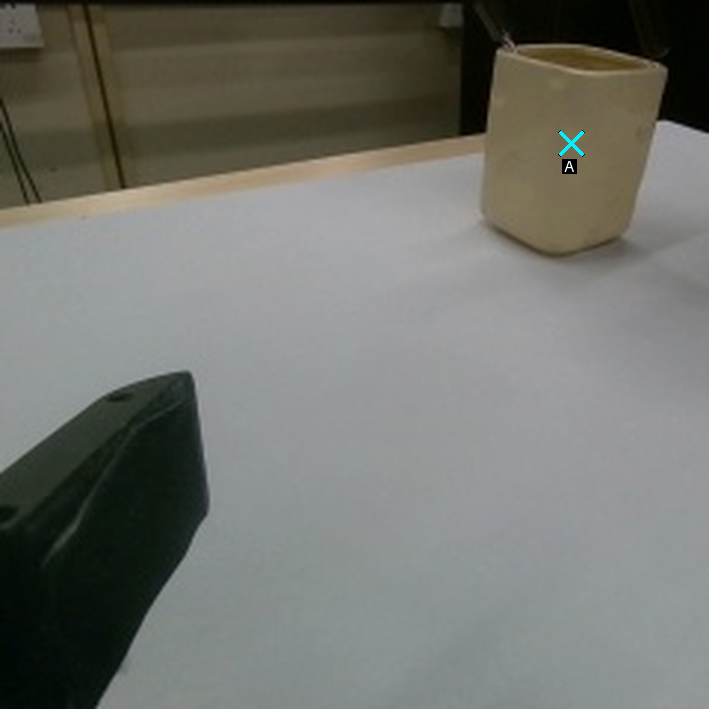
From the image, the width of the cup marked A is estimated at 0.098m.
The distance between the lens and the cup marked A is 0.353m.
